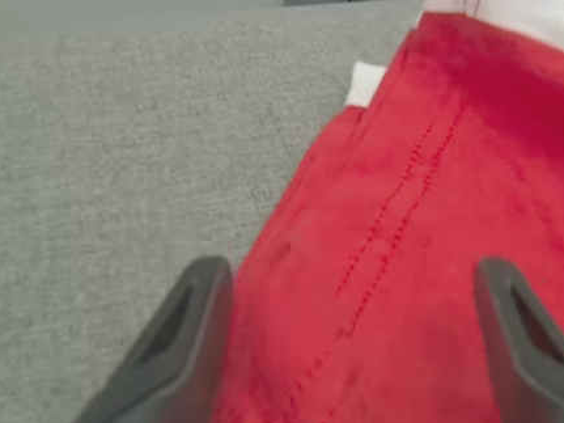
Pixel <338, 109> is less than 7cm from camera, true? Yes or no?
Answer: No.
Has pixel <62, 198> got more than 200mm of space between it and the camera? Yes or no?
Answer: No.
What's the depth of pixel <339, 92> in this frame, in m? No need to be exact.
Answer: Around 0.17m.
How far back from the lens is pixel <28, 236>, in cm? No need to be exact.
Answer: Around 13cm.
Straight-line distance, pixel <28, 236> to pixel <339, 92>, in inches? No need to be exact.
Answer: Around 3in.
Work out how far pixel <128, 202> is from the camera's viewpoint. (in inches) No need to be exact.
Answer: Around 5in.
